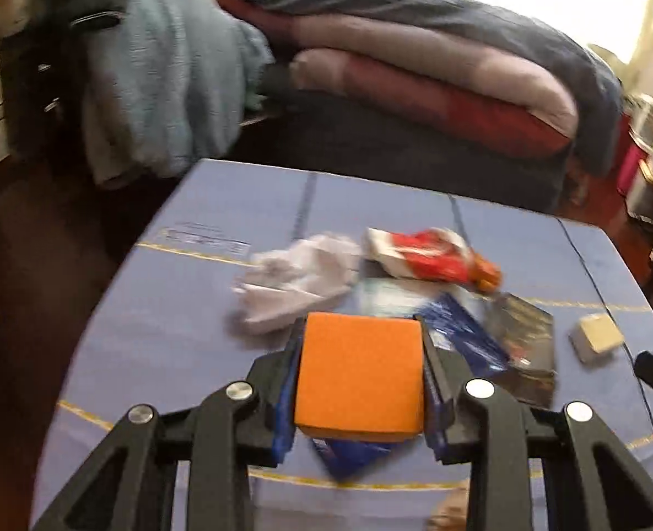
Estimate the depth separation of the chair at (140,67) relative to the orange sponge block at (360,381). I need it in mm.
Close to 275 millimeters.
What's the depth to the dark box at (525,337)? I need it in mm.
Maybe 214 millimeters.
Distance of the blue table at (167,326) from the lens? I need it in mm.
Close to 223 millimeters.
